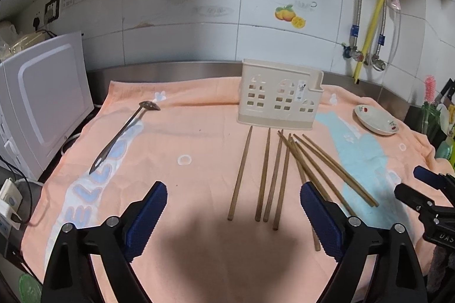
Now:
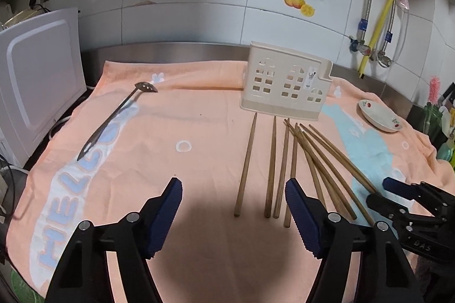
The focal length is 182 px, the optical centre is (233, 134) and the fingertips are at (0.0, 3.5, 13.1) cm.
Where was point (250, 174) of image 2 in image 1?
[244, 183]
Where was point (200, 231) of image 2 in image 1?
[197, 233]
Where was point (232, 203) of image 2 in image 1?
[226, 209]
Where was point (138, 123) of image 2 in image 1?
[143, 140]
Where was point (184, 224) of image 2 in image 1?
[183, 228]
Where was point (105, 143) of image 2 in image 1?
[114, 158]
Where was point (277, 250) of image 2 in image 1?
[266, 250]
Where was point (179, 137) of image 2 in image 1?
[180, 152]
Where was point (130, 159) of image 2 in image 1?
[137, 172]
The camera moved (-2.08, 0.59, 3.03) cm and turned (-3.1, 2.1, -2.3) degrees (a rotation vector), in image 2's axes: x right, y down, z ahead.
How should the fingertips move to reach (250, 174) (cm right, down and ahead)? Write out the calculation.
Match in image 1: (244, 183)
Lens distortion: small
With the camera's turn undone = (244, 183) rotated by (3.1, -2.1, 2.3) degrees = (235, 173)
Disparity in x = 235 - 250 = -15 px
Pixels from centre = 235 - 233 = 2 px
Depth = (focal length * move right - pixels from centre * move ahead) / disparity = (182 * (-2.08) - 2 * 3.03) / (-15) = (-378.56 - 6.06) / (-15) = -384.62 / (-15) = 25.6 cm
Right of the camera: about 2.4 cm
Down from the camera: about 5.9 cm
From the fingertips = (right, down, depth) - fingertips = (2.4, 5.9, 25.6) - (0.0, 3.5, 13.1) = (2.4, 2.4, 12.5) cm
Would the fingertips close on that exact spot? no
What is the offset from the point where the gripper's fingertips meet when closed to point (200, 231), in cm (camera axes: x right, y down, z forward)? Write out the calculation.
Match in image 1: (197, 233)
Lens distortion: too large to triangulate
Estimated depth: about 17.4 cm
Right of the camera: about -3.6 cm
Down from the camera: about 10.5 cm
From the fingertips = (right, down, depth) - fingertips = (-3.6, 10.5, 17.4) - (0.0, 3.5, 13.1) = (-3.6, 7.0, 4.3) cm
Would the fingertips close on that exact spot? no
